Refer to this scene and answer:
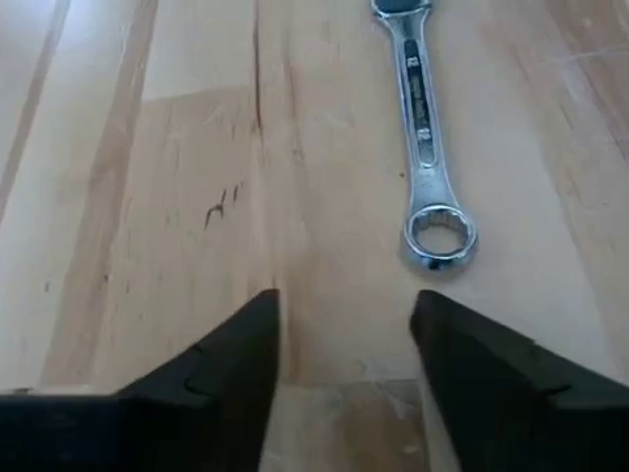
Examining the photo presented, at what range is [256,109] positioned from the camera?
0.488ft

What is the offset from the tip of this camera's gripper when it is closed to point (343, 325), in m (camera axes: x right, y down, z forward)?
(-0.002, 0.003, 0.002)

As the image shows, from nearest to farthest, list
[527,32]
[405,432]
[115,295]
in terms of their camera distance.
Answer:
1. [405,432]
2. [115,295]
3. [527,32]

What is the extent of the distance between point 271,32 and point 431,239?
0.103 meters

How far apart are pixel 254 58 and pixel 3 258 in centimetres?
10.9

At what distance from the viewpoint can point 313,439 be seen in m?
0.100

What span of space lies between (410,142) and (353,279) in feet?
0.153

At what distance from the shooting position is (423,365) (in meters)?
0.103

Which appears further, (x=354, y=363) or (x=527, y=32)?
(x=527, y=32)

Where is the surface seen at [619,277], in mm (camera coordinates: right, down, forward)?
(76, 10, 107)

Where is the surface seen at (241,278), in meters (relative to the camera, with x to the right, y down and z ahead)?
(-0.020, 0.012, 0.121)

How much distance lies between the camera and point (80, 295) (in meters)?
0.126

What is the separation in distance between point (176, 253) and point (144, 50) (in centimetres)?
9.4

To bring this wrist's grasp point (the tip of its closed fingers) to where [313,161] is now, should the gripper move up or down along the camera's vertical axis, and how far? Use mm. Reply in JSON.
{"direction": "up", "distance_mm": 43}

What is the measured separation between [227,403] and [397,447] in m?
0.053

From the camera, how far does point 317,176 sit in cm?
13.3

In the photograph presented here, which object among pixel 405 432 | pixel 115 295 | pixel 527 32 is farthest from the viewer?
pixel 527 32

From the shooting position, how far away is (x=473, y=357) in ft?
0.257

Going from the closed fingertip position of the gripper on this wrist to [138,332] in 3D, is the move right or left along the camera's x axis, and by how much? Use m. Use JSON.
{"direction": "left", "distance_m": 0.058}

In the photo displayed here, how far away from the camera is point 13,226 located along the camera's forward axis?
14.0 cm

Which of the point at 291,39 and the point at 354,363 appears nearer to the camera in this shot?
the point at 354,363

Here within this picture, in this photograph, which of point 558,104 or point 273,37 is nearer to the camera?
point 558,104

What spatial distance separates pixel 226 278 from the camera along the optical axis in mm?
122

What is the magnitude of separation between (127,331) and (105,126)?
0.079 meters

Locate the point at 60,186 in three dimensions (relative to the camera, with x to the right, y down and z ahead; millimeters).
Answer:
(-86, -17, 145)

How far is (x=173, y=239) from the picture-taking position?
0.130 meters

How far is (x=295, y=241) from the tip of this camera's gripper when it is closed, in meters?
0.028
